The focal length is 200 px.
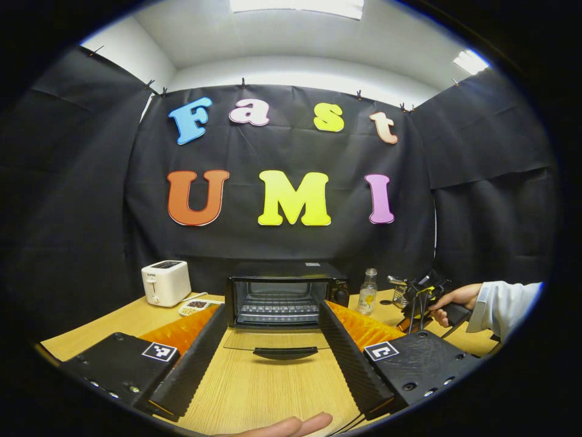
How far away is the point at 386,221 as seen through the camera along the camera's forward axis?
0.89 m

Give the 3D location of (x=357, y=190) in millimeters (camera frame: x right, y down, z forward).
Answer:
(327, -155, 895)

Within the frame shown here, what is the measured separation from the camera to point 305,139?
90.9cm

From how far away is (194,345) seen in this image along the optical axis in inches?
2.76

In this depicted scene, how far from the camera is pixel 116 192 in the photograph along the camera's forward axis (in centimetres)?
60.3

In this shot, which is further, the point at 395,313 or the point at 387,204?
the point at 387,204

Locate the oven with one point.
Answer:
[283, 292]

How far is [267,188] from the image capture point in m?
0.86

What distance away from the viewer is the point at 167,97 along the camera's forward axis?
76.2 centimetres

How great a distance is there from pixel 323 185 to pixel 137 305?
3.190 ft

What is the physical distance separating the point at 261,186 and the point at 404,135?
37.69 inches

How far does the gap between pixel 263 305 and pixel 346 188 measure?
0.68 metres

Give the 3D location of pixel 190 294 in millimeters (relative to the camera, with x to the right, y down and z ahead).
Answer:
(-422, 366, 687)

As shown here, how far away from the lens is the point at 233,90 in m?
0.86

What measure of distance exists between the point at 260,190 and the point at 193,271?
51.5 centimetres

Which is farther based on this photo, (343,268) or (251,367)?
(343,268)

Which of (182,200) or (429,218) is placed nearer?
(182,200)

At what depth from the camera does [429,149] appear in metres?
0.91
